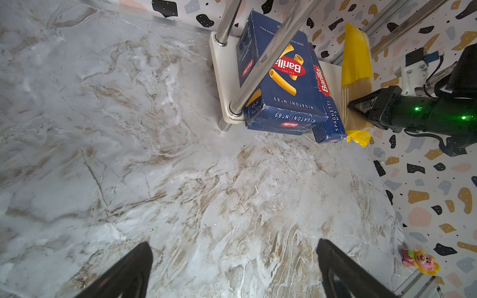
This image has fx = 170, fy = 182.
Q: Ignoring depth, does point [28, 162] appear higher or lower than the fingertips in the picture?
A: In the picture, point [28, 162] appears higher than the fingertips.
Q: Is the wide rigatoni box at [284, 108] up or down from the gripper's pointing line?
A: The gripper should go up.
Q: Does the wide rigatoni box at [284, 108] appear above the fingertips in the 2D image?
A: Yes.
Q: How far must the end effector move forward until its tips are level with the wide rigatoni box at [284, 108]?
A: Around 209 mm to go.
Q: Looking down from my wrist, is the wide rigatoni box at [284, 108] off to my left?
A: no
